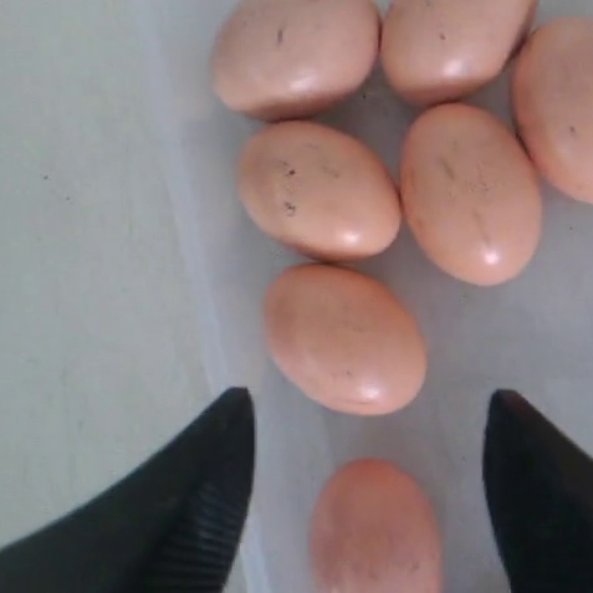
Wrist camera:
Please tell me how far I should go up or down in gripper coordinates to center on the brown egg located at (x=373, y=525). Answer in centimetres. down: 6.1 cm
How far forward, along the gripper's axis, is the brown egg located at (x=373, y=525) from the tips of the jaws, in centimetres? 4.2 cm
